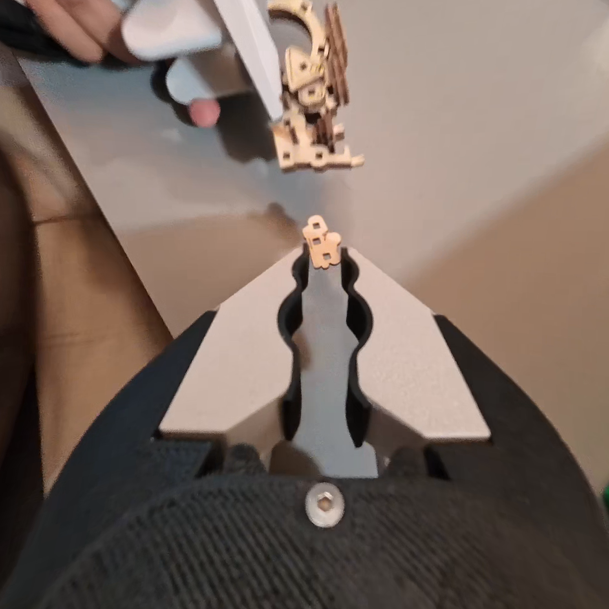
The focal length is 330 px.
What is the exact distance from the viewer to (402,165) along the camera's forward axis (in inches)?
7.68

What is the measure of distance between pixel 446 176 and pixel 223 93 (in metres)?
0.14

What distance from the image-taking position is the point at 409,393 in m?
0.07

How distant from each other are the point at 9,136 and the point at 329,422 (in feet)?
1.03

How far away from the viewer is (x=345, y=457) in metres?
0.15

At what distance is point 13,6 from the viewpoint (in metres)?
0.16

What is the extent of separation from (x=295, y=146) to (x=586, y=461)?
0.680 feet

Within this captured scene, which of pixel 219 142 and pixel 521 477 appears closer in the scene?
pixel 521 477

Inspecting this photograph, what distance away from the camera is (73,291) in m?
0.23

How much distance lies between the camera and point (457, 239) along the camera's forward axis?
185 millimetres

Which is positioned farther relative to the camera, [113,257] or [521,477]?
[113,257]

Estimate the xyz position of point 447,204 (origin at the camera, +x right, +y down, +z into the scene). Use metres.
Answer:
(0.088, -0.062, 0.190)

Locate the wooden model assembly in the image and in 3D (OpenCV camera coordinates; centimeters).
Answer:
(312, 85), at (0.4, -9.8, 13.8)

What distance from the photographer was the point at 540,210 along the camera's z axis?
19.3cm

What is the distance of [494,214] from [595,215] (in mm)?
71

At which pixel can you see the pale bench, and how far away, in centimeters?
(465, 64), 21.9 centimeters

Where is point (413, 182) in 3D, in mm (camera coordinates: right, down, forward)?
(67, -76, 192)

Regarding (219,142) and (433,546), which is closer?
(433,546)

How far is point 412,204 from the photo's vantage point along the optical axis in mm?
189
